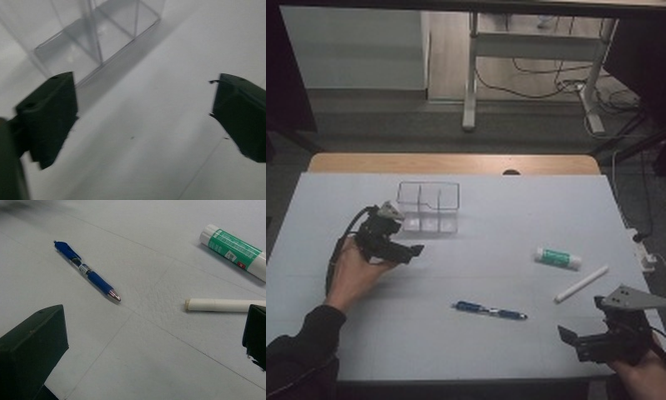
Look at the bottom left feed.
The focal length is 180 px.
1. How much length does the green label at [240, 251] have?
2.2 inches
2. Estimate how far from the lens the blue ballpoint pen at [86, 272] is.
8.9 inches
